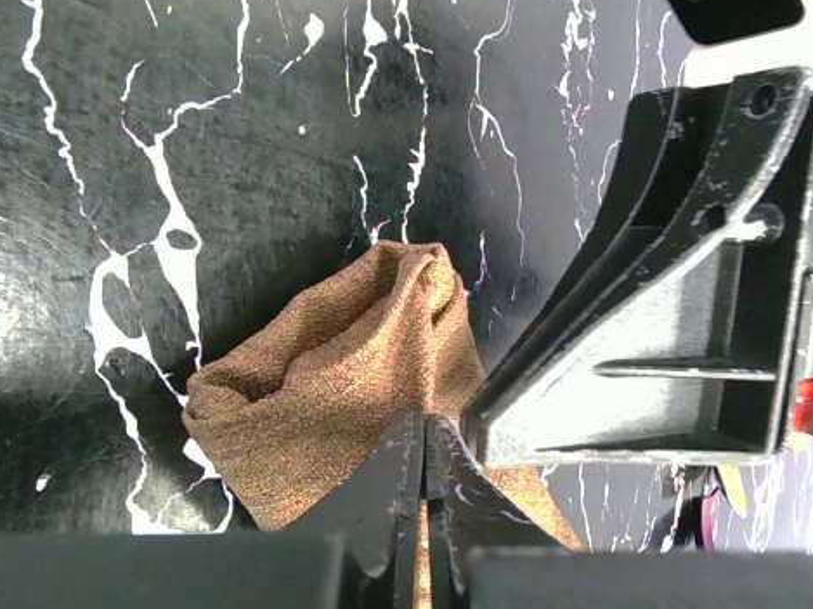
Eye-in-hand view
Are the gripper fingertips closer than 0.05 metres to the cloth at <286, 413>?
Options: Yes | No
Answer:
Yes
